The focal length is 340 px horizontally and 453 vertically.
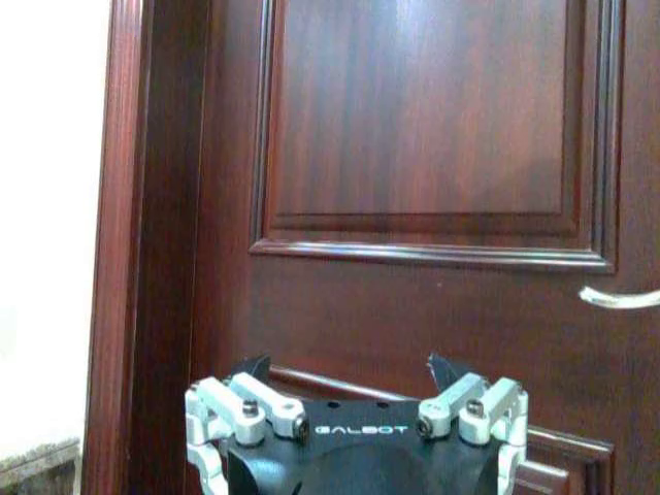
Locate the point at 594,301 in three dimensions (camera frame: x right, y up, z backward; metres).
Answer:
(0.217, -0.032, -0.281)

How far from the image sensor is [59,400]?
51.7 centimetres

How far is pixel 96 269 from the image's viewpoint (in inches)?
19.24

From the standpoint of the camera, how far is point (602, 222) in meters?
0.326

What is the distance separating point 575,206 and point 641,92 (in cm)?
9.3

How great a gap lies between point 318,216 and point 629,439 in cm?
37.4

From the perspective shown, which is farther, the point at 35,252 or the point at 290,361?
the point at 35,252

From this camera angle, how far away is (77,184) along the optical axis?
0.570m

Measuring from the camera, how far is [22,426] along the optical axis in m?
0.464

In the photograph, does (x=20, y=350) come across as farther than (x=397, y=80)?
Yes

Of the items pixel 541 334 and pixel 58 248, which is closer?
pixel 541 334

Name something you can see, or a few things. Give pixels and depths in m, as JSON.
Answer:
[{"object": "dark wooden door", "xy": [413, 155], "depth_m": 0.413}]

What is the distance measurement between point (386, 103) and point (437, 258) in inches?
6.40

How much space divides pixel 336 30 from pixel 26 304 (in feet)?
2.083

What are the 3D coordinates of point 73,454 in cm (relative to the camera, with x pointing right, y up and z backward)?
(-37.5, -21.8, -47.7)

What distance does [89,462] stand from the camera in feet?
1.562

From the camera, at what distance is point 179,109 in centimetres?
53.3

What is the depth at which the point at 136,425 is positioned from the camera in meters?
0.482
